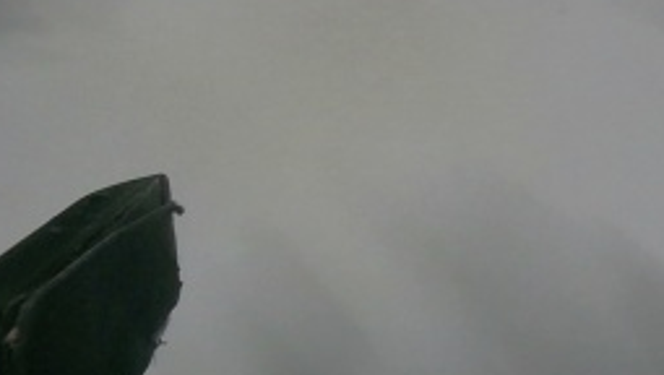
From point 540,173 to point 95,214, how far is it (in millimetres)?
138

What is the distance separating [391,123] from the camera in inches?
7.88

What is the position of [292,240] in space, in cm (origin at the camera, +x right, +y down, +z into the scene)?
(-1.1, 1.6, 17.5)

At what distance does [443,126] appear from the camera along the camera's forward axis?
0.195 m

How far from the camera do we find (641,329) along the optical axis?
0.138 m

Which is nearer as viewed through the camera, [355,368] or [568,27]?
[355,368]

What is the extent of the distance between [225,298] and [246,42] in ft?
0.402

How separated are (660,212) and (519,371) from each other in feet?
0.219

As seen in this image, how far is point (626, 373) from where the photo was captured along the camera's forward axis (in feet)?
0.434

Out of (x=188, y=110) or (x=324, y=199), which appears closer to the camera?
(x=324, y=199)

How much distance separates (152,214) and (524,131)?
0.462 ft

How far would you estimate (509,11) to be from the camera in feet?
0.762

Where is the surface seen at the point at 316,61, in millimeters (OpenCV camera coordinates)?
(-6, -51, 230)

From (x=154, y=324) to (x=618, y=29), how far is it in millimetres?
208

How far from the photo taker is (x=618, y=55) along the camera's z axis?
20.4 centimetres

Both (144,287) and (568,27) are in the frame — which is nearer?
(144,287)

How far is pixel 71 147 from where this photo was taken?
0.220 meters

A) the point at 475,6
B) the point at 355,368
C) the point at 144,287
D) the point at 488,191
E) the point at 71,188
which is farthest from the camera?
the point at 475,6

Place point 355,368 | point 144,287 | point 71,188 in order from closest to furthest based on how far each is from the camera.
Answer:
point 144,287 < point 355,368 < point 71,188

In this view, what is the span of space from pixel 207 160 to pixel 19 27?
0.146 metres

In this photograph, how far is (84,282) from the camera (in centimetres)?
6.9

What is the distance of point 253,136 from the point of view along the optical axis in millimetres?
208

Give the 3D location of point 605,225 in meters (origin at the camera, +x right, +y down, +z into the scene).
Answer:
(0.080, 0.011, 0.159)
